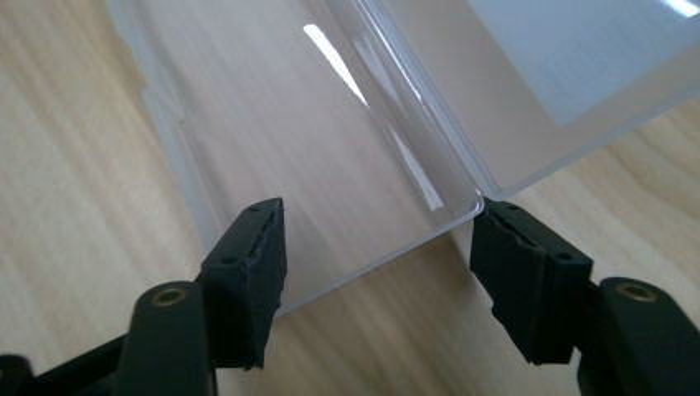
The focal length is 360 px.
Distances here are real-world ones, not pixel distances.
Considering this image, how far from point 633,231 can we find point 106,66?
0.186 m

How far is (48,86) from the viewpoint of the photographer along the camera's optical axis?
0.399 ft

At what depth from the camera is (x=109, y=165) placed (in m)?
0.115

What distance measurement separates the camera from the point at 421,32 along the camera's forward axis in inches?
5.25

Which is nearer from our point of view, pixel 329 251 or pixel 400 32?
pixel 329 251

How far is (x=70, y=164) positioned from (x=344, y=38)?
10.1cm

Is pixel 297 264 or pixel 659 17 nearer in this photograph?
pixel 297 264

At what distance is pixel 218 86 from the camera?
0.124 meters

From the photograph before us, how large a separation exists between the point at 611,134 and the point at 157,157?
0.154 meters

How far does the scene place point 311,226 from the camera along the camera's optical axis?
11.1 centimetres

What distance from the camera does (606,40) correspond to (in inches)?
5.33

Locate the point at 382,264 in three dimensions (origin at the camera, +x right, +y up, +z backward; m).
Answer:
(0.010, -0.020, -0.109)

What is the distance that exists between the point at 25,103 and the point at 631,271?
20.4cm

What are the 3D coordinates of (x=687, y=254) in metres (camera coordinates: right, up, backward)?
(0.107, -0.018, -0.113)

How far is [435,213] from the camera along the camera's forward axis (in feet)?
0.374

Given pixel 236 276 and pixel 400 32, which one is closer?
pixel 236 276

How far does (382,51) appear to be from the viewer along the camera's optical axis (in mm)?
130
